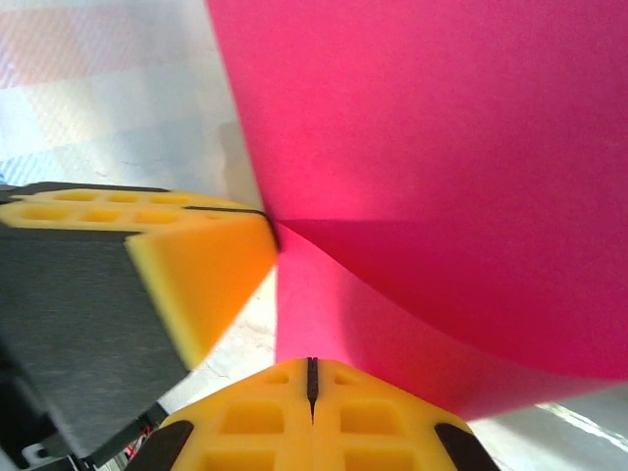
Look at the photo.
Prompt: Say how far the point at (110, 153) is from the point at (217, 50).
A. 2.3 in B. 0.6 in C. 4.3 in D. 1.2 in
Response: C

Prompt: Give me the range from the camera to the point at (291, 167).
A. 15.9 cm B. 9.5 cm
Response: B

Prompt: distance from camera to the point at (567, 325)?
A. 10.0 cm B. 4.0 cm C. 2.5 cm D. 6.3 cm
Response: D

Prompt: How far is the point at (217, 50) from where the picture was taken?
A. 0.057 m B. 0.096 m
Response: B

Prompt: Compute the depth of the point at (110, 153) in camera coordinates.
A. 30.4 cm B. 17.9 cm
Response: B

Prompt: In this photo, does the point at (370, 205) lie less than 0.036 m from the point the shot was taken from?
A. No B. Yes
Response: A

